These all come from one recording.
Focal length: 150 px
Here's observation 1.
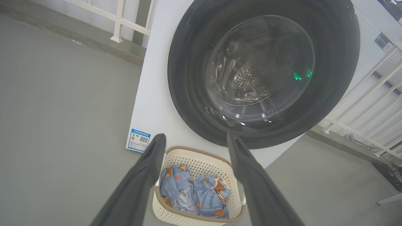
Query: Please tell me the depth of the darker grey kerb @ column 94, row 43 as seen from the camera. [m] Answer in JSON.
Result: {"value_m": 1.031}
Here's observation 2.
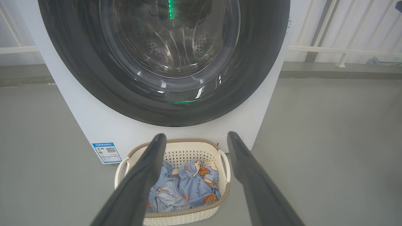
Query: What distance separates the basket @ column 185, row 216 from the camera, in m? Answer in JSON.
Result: {"value_m": 0.355}
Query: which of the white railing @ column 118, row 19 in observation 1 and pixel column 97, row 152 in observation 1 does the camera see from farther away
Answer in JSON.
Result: {"value": "white railing @ column 118, row 19 in observation 1"}
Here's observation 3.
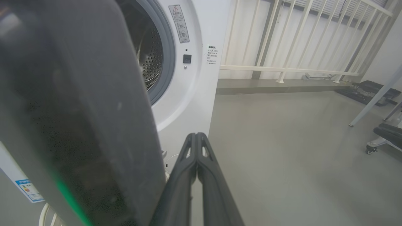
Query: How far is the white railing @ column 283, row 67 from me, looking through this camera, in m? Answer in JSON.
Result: {"value_m": 1.505}
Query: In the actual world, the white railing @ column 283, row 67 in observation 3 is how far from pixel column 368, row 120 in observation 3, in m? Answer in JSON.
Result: {"value_m": 0.834}
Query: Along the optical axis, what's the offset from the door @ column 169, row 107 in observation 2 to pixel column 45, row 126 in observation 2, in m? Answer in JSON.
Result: {"value_m": 0.306}
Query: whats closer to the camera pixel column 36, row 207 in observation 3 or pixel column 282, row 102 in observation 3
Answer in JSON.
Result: {"value": "pixel column 36, row 207 in observation 3"}
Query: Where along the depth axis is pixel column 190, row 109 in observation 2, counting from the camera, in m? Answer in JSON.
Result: {"value_m": 0.419}
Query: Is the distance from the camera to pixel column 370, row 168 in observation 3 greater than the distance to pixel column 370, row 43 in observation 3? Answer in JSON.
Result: {"value": false}
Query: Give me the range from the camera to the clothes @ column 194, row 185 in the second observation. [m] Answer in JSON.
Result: {"value_m": 0.466}
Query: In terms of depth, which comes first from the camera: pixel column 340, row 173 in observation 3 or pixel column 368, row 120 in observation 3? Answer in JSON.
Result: {"value": "pixel column 340, row 173 in observation 3"}
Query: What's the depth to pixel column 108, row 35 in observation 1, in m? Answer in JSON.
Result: {"value_m": 1.121}
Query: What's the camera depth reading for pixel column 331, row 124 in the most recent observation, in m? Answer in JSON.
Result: {"value_m": 1.123}
